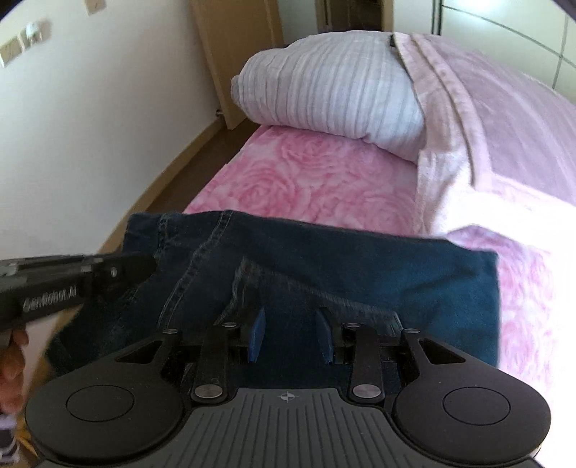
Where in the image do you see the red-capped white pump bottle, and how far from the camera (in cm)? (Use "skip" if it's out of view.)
skip
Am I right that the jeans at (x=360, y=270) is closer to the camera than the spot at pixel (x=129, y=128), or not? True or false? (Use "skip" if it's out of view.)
true
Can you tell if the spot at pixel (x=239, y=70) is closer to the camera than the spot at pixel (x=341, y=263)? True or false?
false
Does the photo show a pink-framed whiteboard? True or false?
false
